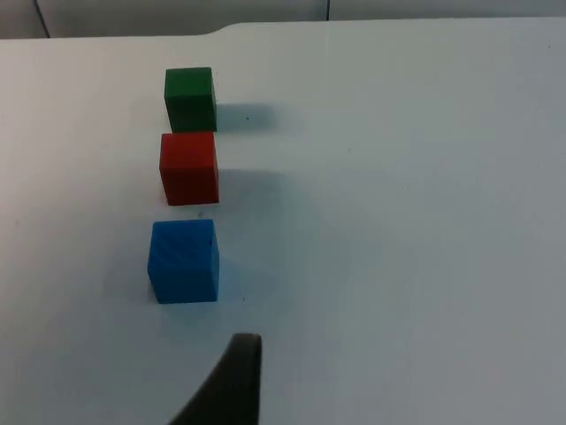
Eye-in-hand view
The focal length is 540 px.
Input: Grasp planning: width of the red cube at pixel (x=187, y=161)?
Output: Probably around 5.1cm.
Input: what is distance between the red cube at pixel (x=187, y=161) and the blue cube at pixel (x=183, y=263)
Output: ~12.0cm
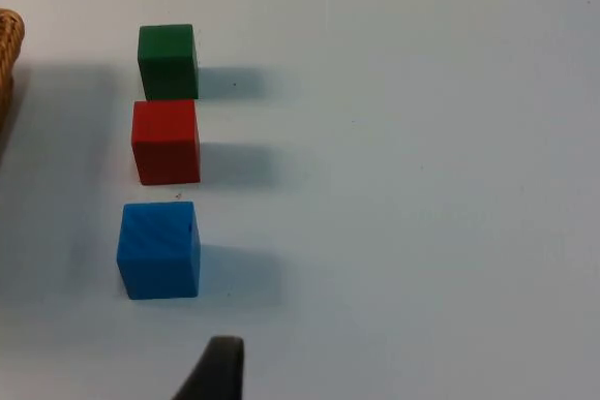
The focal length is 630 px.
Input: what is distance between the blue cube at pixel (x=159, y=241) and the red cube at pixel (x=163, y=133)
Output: ~11.0cm
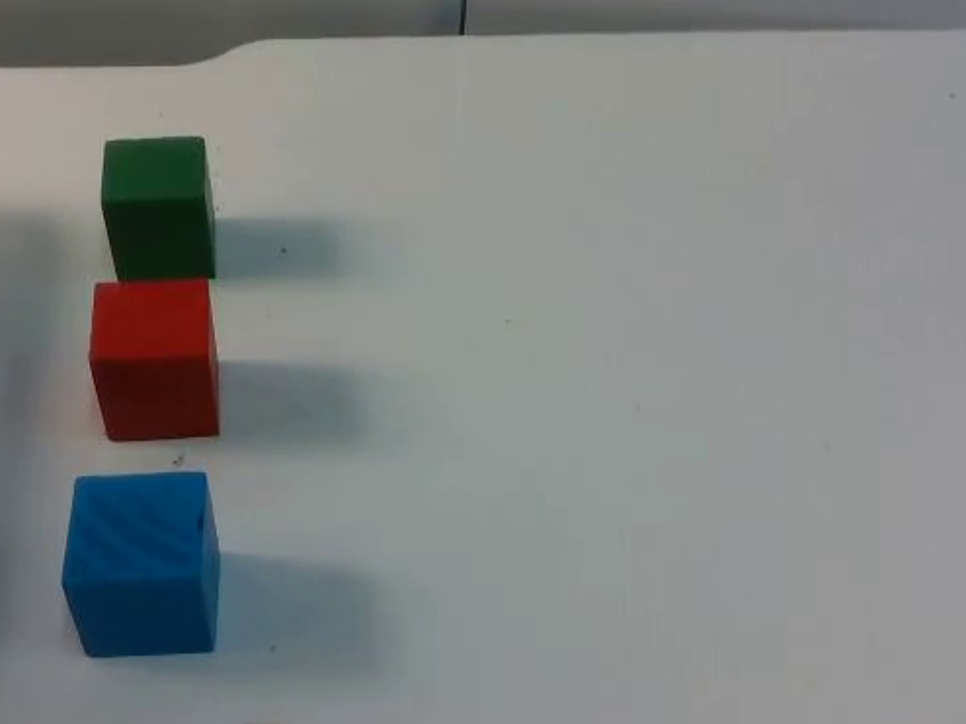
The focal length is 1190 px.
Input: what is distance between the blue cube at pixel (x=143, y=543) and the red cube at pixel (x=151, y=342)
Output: ~10.9cm
